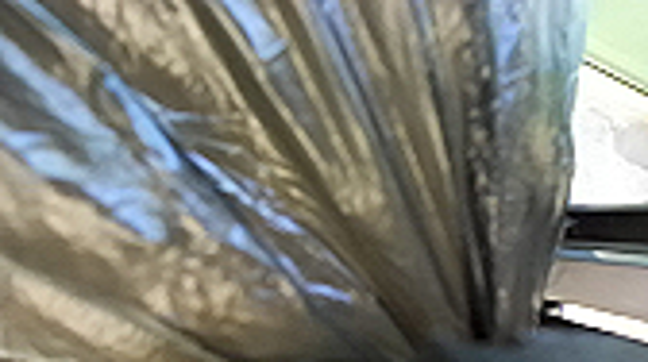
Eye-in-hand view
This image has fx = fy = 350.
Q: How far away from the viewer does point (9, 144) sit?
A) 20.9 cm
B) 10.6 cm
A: B
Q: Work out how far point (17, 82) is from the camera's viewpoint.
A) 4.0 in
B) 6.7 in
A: A
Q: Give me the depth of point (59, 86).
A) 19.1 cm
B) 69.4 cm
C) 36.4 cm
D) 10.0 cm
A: D
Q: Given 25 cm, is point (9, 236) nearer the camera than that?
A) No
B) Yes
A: B
